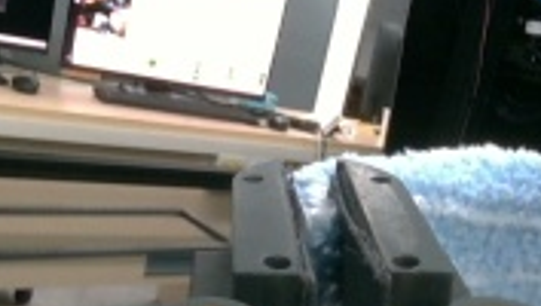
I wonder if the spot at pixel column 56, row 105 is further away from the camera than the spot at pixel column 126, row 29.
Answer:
No.
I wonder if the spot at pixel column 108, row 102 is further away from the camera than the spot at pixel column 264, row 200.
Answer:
Yes.
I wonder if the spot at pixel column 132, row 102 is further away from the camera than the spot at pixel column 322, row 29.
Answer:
No.
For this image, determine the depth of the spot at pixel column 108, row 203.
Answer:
1.52m.
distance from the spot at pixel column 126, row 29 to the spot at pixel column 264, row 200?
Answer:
1.77m.
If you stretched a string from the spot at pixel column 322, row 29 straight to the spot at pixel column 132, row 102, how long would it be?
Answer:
4.06m.
